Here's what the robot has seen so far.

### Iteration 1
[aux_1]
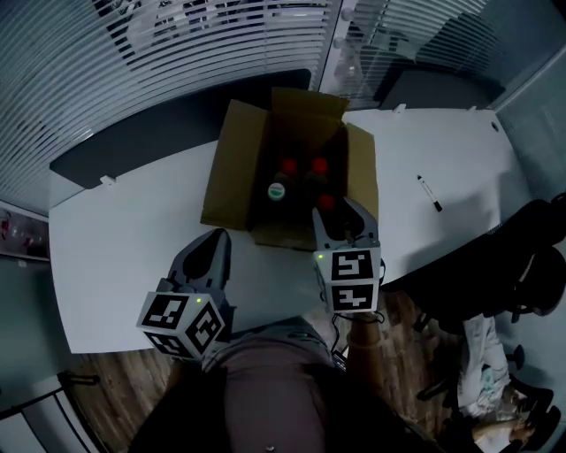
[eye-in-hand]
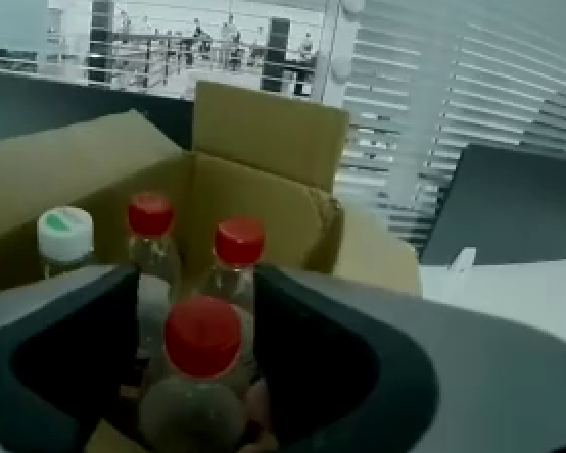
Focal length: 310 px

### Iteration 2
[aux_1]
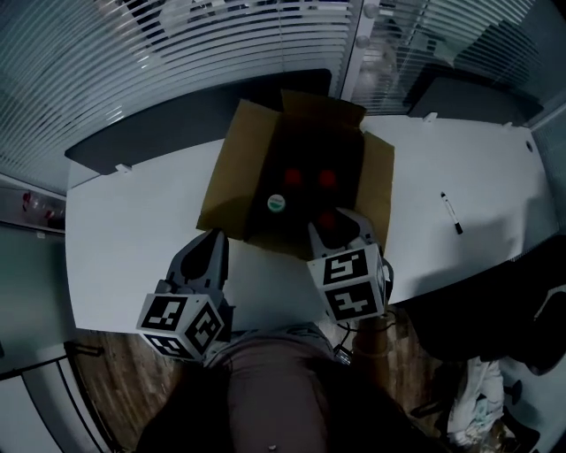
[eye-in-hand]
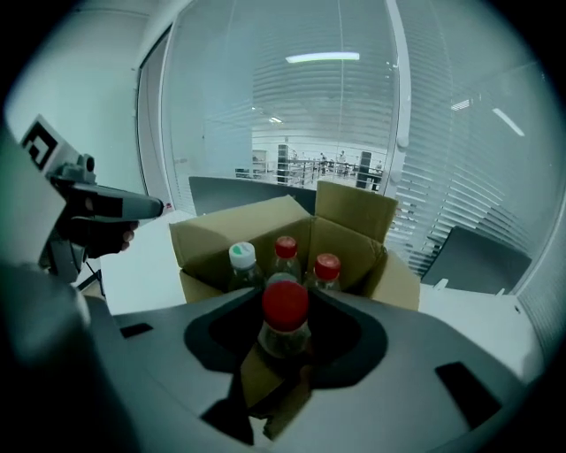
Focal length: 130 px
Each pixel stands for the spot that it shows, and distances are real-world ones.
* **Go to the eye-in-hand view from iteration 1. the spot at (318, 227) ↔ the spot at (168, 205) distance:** 18.3 cm
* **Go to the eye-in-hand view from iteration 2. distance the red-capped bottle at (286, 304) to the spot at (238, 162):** 59.7 cm
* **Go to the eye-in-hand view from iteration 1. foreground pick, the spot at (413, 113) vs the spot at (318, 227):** the spot at (318, 227)
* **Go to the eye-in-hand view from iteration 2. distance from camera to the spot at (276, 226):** 27.6 cm
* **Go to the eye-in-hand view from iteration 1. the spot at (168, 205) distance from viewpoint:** 21.6 cm
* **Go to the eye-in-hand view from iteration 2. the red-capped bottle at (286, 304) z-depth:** 8.0 cm
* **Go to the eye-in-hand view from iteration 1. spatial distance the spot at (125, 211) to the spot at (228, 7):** 33.9 cm
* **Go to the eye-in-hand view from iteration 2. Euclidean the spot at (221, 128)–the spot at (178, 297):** 67.5 cm
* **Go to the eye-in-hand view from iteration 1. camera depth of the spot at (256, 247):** 21.0 cm
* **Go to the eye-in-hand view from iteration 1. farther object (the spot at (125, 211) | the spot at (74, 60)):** the spot at (74, 60)
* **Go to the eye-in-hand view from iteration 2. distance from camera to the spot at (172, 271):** 37.0 cm
